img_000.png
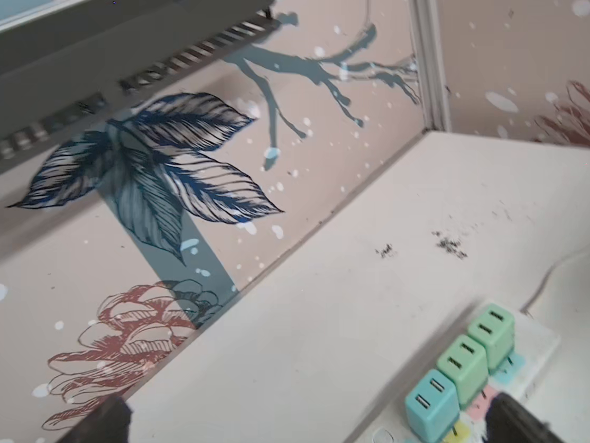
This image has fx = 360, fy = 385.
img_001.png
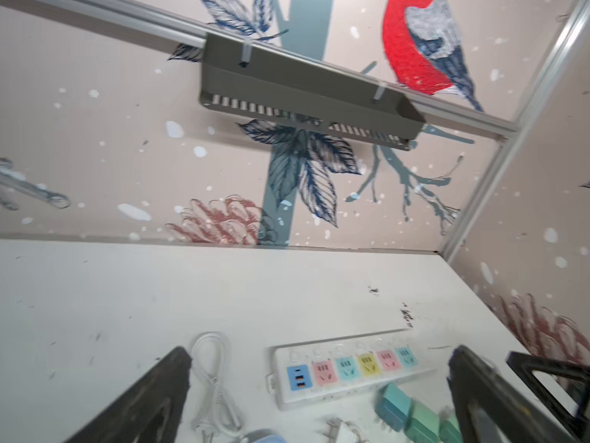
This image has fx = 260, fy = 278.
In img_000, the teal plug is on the right.
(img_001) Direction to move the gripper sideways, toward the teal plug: right.
